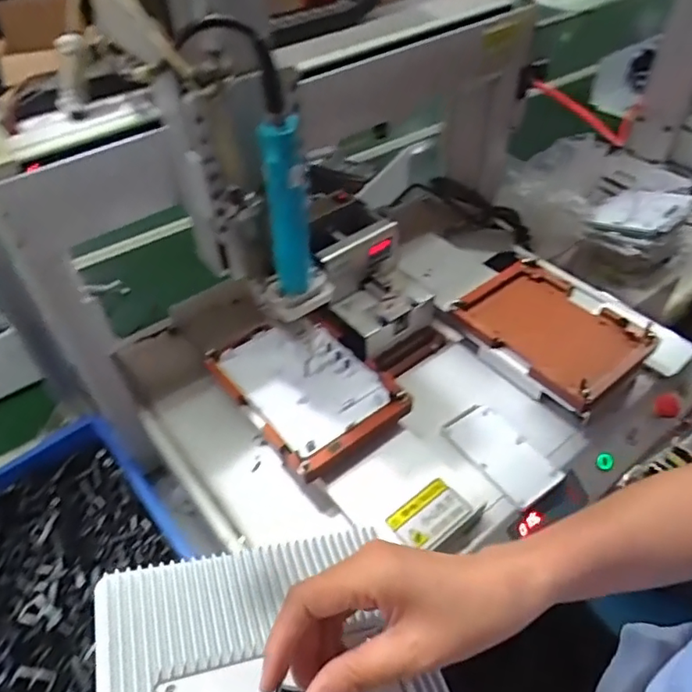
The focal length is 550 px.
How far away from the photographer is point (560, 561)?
32.5cm

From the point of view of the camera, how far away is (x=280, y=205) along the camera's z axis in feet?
1.600

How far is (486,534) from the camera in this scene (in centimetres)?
58.6

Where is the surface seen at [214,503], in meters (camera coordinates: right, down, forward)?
(-0.148, 0.177, 0.623)

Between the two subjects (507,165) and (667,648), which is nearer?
(667,648)

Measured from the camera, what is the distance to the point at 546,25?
1735 millimetres

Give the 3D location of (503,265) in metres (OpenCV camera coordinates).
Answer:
(0.239, -0.122, 0.843)

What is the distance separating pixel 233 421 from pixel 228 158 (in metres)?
0.350

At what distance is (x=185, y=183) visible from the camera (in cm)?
52.3

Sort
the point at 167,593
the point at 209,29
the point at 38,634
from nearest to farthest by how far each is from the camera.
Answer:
the point at 167,593 < the point at 209,29 < the point at 38,634

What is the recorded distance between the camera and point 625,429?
681 millimetres

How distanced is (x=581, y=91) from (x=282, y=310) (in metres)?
1.486

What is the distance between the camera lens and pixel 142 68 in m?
0.456

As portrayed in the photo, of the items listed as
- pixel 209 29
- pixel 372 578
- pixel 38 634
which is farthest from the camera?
pixel 38 634

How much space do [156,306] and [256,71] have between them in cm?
86.6

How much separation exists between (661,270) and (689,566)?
0.795 metres

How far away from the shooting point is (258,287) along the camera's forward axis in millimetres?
563

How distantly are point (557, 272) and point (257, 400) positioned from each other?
492 mm

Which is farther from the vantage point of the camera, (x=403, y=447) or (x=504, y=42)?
(x=504, y=42)

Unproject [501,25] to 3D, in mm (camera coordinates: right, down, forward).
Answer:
(195, -404, 699)

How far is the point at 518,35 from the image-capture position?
28.30 inches

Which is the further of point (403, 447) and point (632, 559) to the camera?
point (403, 447)

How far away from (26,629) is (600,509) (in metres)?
0.604
